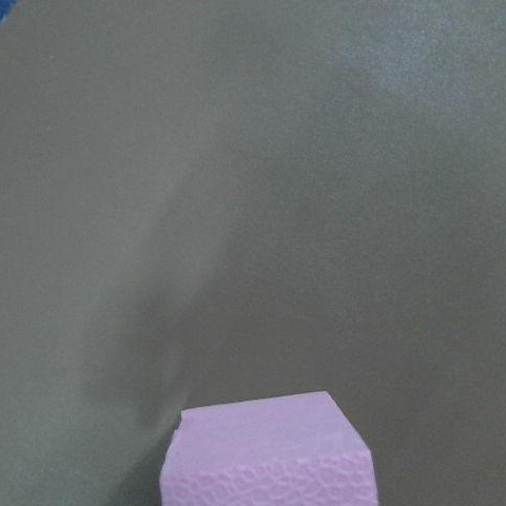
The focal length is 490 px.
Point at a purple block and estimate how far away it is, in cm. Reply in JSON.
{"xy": [289, 450], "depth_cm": 13.7}
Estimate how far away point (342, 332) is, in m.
0.20
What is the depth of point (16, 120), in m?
0.21
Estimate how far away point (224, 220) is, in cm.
20.4
